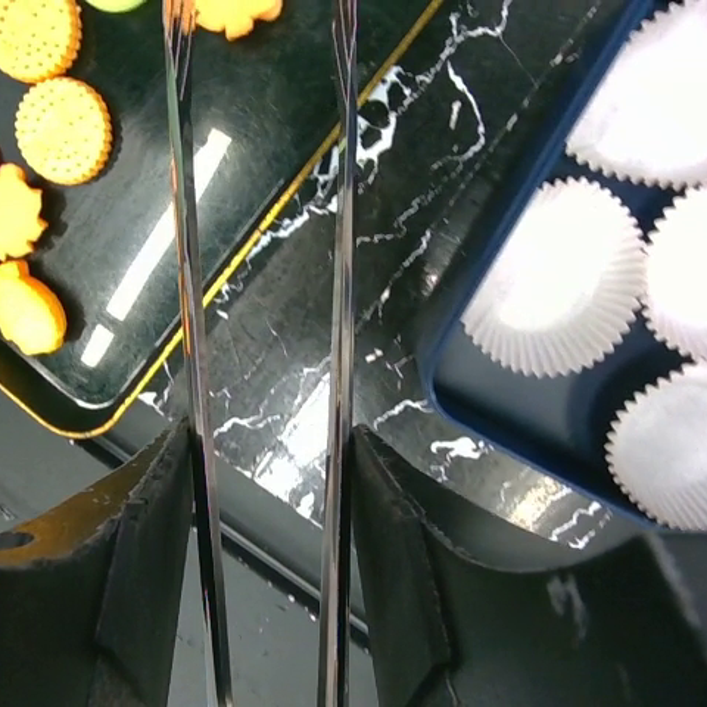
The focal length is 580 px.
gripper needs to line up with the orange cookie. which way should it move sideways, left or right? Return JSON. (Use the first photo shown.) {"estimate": "left"}
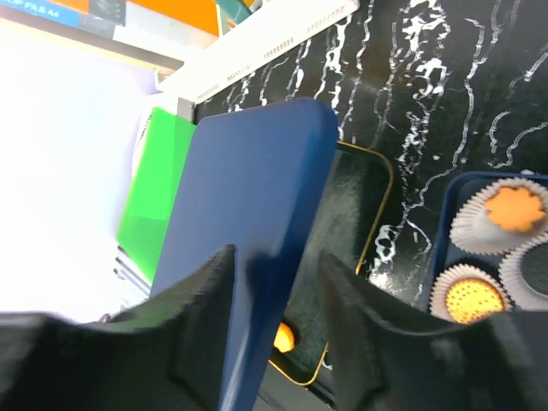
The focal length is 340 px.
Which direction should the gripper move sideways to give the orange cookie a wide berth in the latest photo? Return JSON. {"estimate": "left"}
